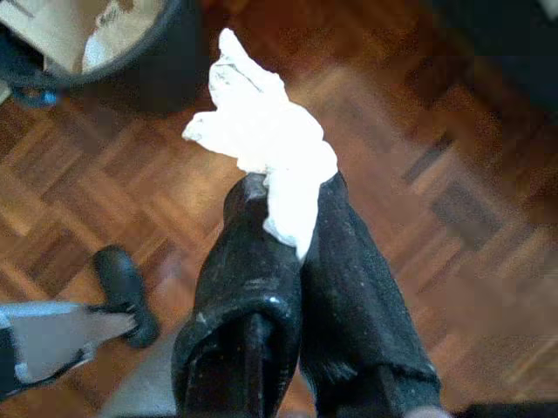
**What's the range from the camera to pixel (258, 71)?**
0.094m

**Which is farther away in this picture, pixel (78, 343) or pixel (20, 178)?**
Pixel (20, 178)

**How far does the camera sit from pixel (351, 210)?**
0.069m

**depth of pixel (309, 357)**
0.061m

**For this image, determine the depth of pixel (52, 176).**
0.651m

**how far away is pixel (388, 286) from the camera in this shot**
0.060m

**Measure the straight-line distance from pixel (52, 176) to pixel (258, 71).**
0.698m

